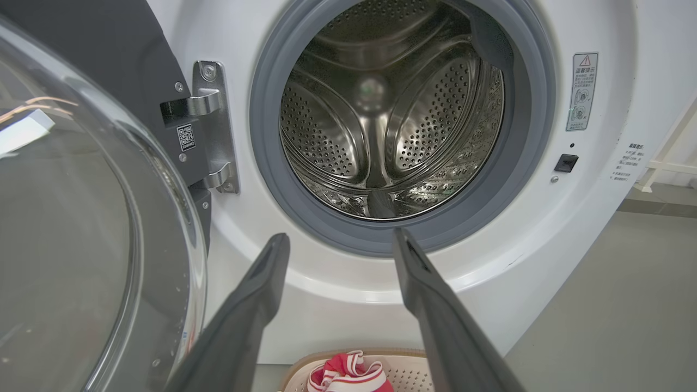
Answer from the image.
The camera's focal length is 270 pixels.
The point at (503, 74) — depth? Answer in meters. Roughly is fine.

It's about 0.32m away.

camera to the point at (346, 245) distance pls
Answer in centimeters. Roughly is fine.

Close to 37cm.

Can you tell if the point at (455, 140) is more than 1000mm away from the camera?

no

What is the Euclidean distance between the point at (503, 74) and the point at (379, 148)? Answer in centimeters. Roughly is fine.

About 37cm.

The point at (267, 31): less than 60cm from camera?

yes

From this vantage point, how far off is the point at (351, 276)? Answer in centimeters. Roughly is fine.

Close to 40cm.

